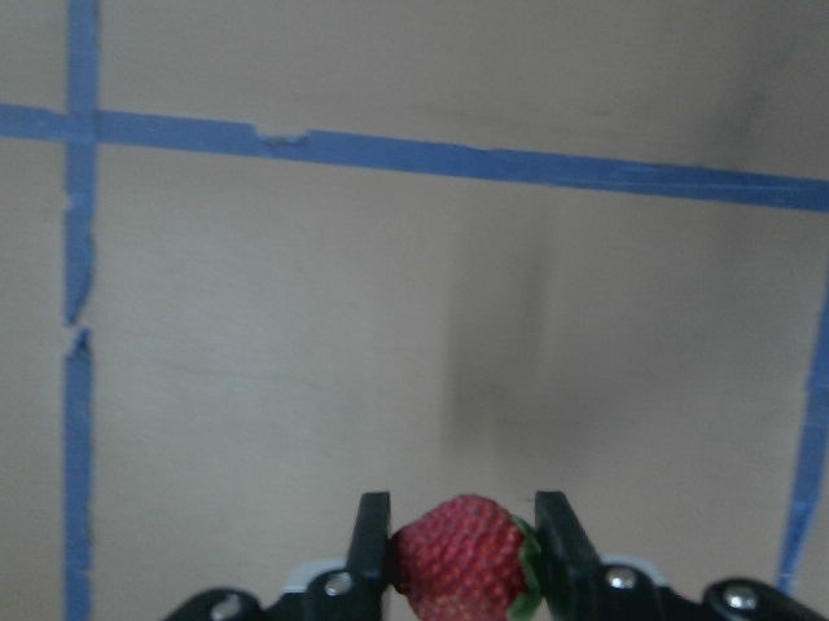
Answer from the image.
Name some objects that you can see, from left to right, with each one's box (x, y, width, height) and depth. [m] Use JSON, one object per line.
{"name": "blue tape", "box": [0, 105, 79, 37], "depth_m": 0.185}
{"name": "blue tape", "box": [63, 330, 30, 291], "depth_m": 0.199}
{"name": "blue tape", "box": [63, 142, 33, 183], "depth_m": 0.187}
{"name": "blue tape", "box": [67, 0, 31, 115], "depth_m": 0.182}
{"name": "blue tape", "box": [98, 111, 731, 101], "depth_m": 0.186}

